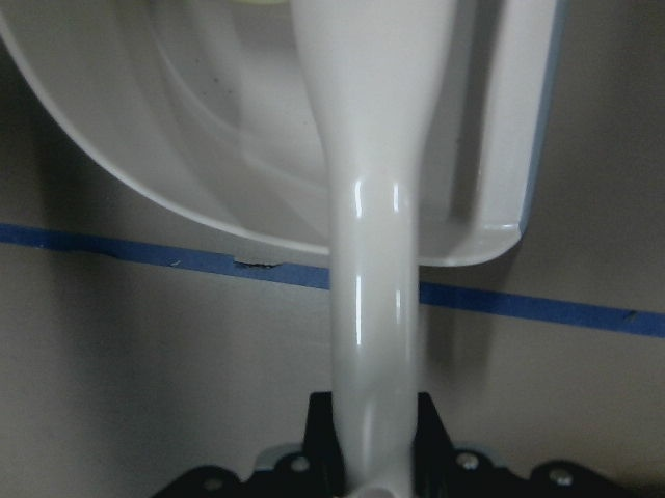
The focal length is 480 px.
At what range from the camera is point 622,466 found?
0.204 metres

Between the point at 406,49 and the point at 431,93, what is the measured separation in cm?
1.2

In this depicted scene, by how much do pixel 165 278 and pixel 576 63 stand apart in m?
0.185

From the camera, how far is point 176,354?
227 mm

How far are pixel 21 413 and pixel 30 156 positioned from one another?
0.143 m

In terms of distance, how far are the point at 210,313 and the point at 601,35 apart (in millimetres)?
186

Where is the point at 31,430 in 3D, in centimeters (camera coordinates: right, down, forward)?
(-16.8, 10.1, 26.1)

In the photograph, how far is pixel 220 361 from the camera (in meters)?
0.224

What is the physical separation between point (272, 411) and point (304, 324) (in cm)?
5.0

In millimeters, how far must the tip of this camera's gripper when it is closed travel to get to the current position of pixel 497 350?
70

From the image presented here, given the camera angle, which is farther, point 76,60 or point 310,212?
point 310,212

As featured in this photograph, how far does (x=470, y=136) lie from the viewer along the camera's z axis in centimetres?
17.2

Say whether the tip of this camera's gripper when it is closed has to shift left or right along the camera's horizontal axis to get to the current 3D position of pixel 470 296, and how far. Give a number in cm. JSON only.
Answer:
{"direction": "right", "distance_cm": 4.3}

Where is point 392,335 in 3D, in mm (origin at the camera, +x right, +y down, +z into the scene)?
(13, 22, 119)

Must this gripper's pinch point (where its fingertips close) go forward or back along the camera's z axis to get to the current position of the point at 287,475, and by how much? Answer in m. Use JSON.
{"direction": "back", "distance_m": 0.051}

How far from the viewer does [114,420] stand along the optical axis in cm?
24.7

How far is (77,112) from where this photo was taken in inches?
5.14

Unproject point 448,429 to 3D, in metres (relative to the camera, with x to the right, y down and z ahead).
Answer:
(0.049, 0.082, 0.215)

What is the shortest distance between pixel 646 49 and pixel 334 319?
13.6 cm

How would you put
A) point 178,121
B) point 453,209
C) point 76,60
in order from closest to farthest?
point 76,60, point 178,121, point 453,209

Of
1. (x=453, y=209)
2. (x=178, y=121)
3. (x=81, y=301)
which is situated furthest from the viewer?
(x=81, y=301)

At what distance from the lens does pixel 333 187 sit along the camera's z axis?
0.118 metres

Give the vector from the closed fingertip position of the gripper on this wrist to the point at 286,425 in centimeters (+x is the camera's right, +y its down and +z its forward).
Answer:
(-3.6, 2.6, 7.0)

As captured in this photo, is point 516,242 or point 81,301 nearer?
point 516,242

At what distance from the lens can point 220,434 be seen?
238 mm

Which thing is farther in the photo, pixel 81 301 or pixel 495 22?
pixel 81 301

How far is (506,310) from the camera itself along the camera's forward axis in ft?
0.636
